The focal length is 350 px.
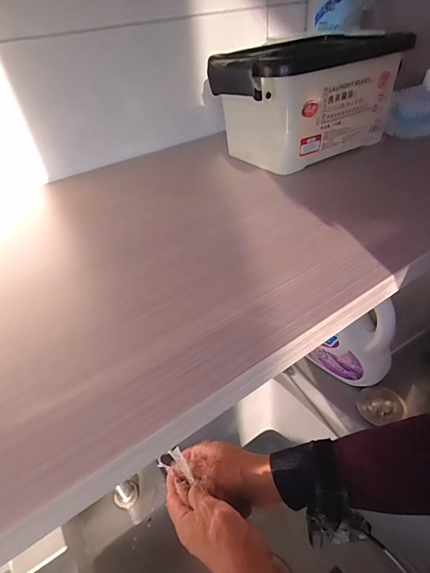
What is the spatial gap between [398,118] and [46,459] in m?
0.44

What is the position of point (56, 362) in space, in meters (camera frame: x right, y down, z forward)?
(-0.079, 0.038, 0.174)

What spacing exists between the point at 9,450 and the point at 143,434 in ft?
0.17

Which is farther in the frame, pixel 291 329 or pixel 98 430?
pixel 291 329

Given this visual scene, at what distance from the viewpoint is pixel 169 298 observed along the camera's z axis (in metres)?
0.20

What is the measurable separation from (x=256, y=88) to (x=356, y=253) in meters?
0.17

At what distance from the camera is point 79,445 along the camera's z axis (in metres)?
0.14

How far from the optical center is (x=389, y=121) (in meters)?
0.38

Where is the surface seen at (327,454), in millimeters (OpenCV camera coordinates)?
(136, 203, 423)

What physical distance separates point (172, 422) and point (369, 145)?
1.193 ft

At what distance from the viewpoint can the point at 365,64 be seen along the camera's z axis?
1.009 ft

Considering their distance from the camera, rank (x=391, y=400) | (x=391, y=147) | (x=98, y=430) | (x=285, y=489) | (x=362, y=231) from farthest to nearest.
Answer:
(x=391, y=400), (x=285, y=489), (x=391, y=147), (x=362, y=231), (x=98, y=430)

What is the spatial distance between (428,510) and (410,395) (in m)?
0.62

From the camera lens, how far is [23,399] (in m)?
0.16

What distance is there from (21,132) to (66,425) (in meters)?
0.34

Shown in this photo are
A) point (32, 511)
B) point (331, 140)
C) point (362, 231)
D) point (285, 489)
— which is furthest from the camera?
point (285, 489)

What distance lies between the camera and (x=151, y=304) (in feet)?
0.66

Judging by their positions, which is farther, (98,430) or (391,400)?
(391,400)

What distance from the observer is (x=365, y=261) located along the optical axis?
21.5 cm

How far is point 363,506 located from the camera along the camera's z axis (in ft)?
1.31

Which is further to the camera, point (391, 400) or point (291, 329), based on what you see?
point (391, 400)

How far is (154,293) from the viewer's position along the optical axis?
0.683 feet

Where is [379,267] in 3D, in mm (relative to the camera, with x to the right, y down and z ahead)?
(98, -11, 208)
